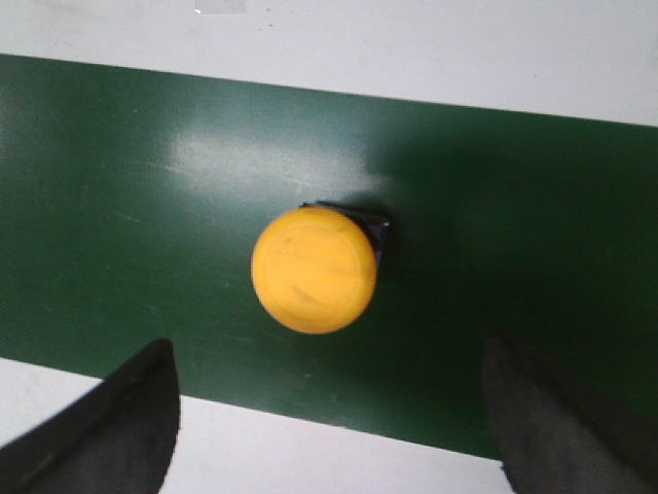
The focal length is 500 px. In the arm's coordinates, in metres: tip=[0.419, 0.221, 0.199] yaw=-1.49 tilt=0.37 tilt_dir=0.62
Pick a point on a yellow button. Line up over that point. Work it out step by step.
Yellow button: at (314, 267)
Spot straight below the gripper: (384, 297)
Error right in the image ≈ -0.011 m
Error up in the image ≈ 0.022 m
Image right, in the arm's axes = (cos(yaw), sin(yaw)) = (cos(-1.49), sin(-1.49)) = (0.081, -0.997)
Image up, in the arm's axes = (-sin(yaw), cos(yaw)) = (0.997, 0.081)
Move = error right × image right + error up × image up = -0.011 × (0.081, -0.997) + 0.022 × (0.997, 0.081) = (0.021, 0.013) m
New position = tip + move = (0.419, 0.221) + (0.021, 0.013) = (0.440, 0.234) m
Distance to move = √(0.021² + 0.013²) = 0.025 m
Already lined up (within 0.02 m)? 0.025 ≥ 0.02, so no
